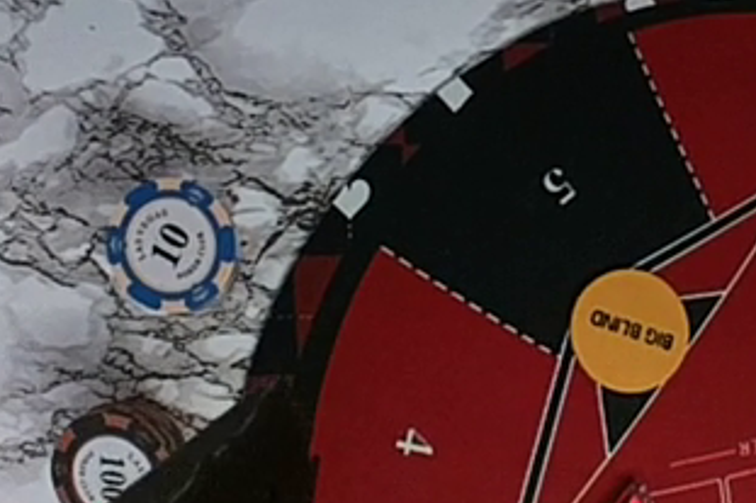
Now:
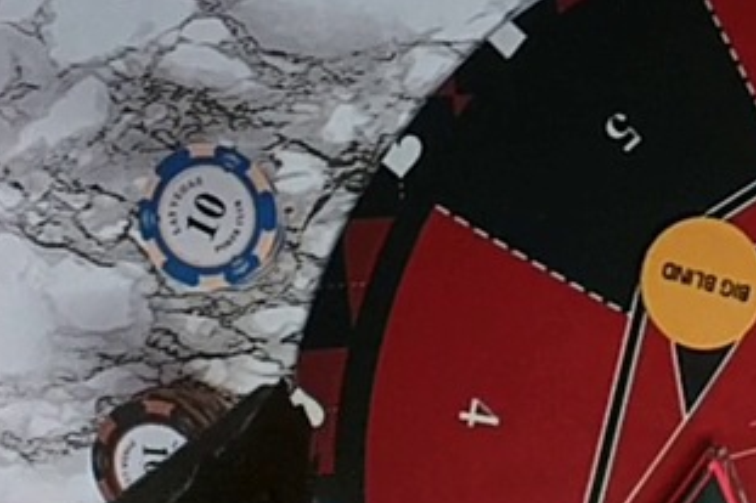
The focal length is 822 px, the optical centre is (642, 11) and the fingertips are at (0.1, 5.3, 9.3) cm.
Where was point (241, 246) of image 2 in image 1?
[202, 275]
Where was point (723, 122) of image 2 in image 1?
[654, 181]
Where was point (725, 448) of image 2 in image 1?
[646, 486]
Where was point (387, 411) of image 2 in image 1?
[329, 437]
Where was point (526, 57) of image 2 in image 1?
[471, 111]
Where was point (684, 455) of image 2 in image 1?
[606, 491]
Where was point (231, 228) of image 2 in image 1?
[193, 257]
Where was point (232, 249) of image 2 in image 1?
[193, 277]
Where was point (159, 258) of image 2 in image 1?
[124, 282]
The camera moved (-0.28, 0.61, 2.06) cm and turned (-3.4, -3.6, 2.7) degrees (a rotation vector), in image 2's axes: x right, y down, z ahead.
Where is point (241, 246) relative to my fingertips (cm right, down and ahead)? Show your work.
Match in image 1: (202, 275)
Lens distortion: too large to triangulate
Estimated depth ≈ 19.7 cm
Right of the camera ≈ -10.8 cm
Down from the camera ≈ 6.3 cm
From the fingertips = (right, down, depth) − fingertips = (-10.8, 6.3, 19.7) − (0.1, 5.3, 9.3) = (-10.9, 1.0, 10.4) cm
Between the fingers? no
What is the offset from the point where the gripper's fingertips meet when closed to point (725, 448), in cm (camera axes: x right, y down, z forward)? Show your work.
Match in image 1: (646, 486)
Lens distortion: too large to triangulate
Estimated depth ≈ 26.8 cm
Right of the camera ≈ 3.0 cm
Down from the camera ≈ 15.8 cm
From the fingertips = (right, down, depth) − fingertips = (3.0, 15.8, 26.8) − (0.1, 5.3, 9.3) = (2.9, 10.5, 17.5) cm
Between the fingers? no
